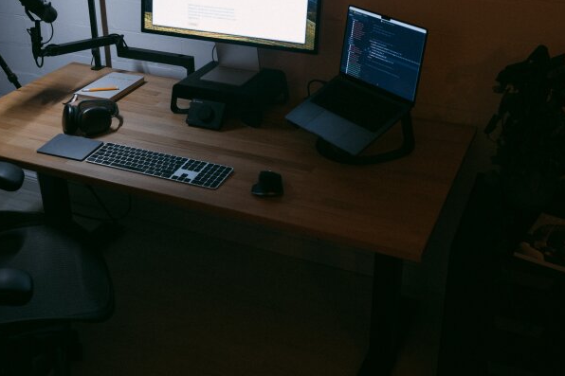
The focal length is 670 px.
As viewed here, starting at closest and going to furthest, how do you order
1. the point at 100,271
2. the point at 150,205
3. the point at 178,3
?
the point at 100,271, the point at 178,3, the point at 150,205

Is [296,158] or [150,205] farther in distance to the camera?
[150,205]

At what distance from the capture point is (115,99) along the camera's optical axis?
7.98ft

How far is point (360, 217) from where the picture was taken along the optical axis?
5.84 feet

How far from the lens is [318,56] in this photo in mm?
2417

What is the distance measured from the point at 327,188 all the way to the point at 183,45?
3.45 feet

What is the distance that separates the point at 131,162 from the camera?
6.55 feet

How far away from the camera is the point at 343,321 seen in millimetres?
2551

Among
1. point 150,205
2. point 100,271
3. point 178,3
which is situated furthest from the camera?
point 150,205

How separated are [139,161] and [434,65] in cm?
104

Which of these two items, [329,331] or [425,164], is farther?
[329,331]

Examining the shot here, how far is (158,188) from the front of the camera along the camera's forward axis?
188cm

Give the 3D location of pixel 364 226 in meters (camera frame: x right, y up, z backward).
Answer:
(0.21, -0.10, -1.74)

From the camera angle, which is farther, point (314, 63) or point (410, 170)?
point (314, 63)

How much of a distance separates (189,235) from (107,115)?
0.97 metres

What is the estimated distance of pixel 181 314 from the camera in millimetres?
2566

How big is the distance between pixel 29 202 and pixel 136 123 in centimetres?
126

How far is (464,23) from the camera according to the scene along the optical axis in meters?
2.17

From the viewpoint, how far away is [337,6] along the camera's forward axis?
2.30 m

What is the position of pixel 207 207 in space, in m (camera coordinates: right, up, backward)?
(-0.20, -0.05, -1.82)

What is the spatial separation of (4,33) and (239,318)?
1669 millimetres

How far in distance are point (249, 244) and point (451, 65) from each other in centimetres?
120

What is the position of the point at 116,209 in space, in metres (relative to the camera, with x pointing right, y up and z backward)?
(-0.78, -0.10, -3.14)
